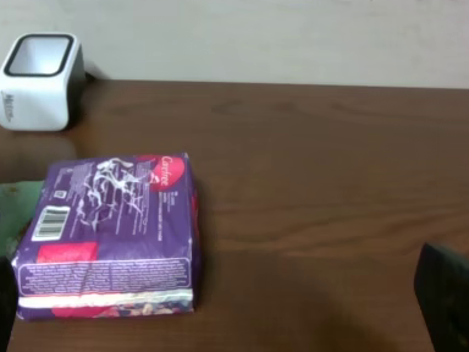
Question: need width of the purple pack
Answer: 112 mm.

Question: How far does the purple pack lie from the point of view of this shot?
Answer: 242 mm.

